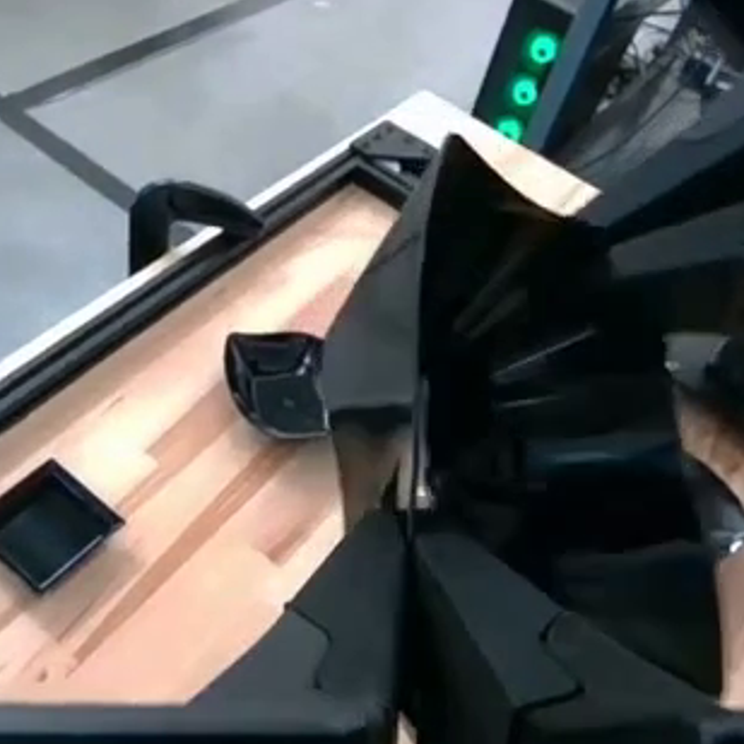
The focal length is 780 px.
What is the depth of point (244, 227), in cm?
58.9
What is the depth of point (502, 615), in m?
0.074
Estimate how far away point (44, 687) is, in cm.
39.3
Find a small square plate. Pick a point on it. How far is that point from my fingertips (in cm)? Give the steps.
Where the fingertips would meet: at (411, 552), depth ≈ 11.0 cm
Small square plate: at (49, 521), depth ≈ 43.9 cm
Ahead = object depth − fingertip depth = 43.9 − 11.0 = 32.9 cm
Right of the fingertips ≈ -17.4 cm
Down from the fingertips ≈ 4.0 cm
Straight-line distance = √(ahead² + right² + down²) = √(32.9² + (-17.4)² + 4.0²) = 37.4 cm
